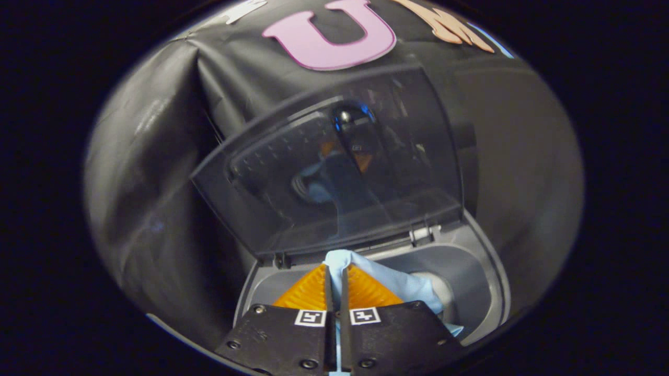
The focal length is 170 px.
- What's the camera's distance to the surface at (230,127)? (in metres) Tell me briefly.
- About 0.335 metres from the camera.
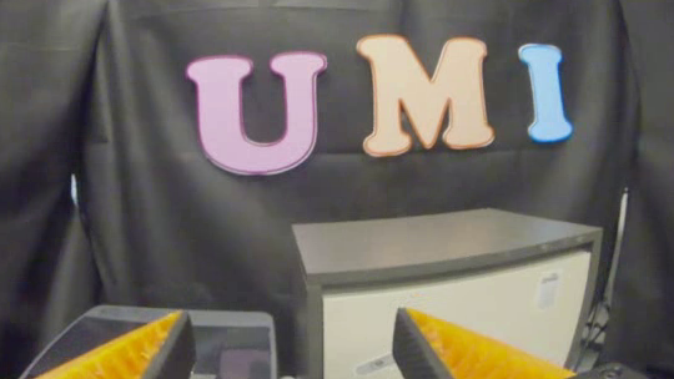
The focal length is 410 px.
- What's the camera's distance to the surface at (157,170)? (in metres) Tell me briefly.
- About 0.696 metres from the camera.
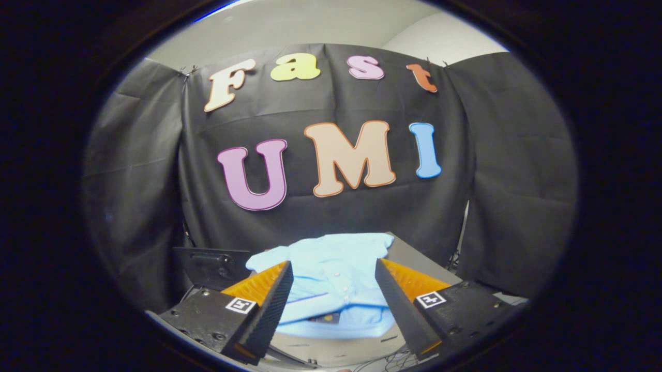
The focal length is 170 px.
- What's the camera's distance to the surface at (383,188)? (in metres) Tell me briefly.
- About 0.648 metres from the camera.
